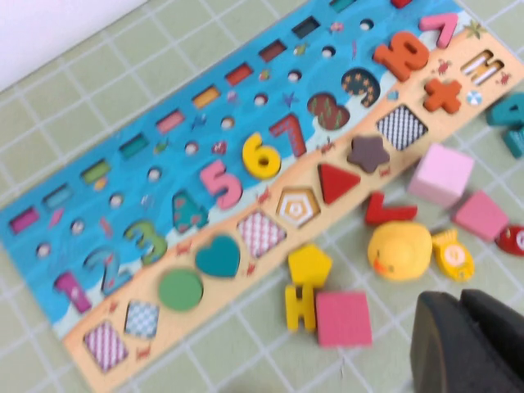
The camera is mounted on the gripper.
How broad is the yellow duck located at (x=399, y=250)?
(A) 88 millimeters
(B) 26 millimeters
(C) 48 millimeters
C
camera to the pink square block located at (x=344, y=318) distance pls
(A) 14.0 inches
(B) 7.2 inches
A
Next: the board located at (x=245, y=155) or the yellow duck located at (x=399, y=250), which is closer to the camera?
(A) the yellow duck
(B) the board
A
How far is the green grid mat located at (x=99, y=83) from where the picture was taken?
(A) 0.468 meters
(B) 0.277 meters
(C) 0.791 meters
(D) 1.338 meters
A
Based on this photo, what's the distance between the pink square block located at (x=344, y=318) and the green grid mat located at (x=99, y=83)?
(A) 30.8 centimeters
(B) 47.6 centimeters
A
